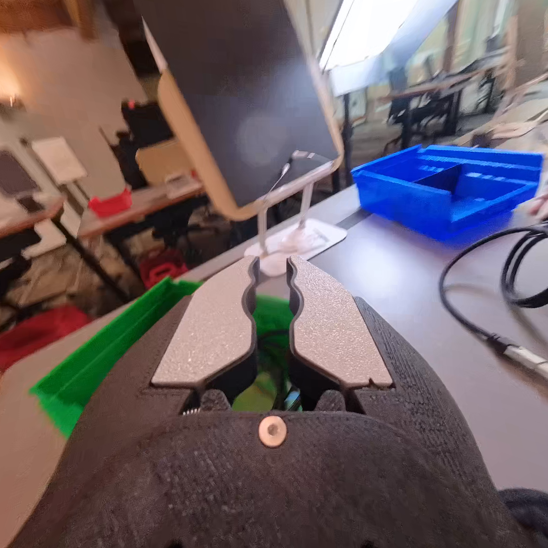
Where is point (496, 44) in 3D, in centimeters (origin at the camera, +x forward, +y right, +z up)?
(367.1, 354.7, 367.0)

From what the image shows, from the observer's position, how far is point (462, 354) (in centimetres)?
28.0

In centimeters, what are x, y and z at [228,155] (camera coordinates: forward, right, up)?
(38.0, -7.6, 19.6)

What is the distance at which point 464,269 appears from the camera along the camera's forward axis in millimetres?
383

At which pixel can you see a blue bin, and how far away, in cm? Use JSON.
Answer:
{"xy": [444, 201], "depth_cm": 40.0}

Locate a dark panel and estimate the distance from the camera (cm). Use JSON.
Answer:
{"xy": [252, 104], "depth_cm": 39.5}

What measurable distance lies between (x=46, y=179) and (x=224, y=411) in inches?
201.88

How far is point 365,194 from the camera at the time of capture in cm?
60.4

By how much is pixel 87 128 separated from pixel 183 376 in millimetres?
6138

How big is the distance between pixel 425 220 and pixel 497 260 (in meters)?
0.136

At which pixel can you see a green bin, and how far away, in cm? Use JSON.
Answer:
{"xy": [98, 350], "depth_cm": 31.3}

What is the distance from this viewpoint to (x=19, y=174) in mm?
1673

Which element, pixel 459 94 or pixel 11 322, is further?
pixel 459 94

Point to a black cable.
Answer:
(443, 293)

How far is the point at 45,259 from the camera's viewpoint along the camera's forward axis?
335.2cm

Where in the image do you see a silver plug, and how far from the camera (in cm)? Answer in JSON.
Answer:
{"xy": [525, 357], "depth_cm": 24.9}

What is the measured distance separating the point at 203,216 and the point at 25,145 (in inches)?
134.82

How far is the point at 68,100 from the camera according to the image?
408.5 centimetres

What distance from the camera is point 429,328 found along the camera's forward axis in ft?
1.036

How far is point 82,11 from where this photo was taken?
354.6 centimetres

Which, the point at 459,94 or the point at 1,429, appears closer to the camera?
the point at 1,429
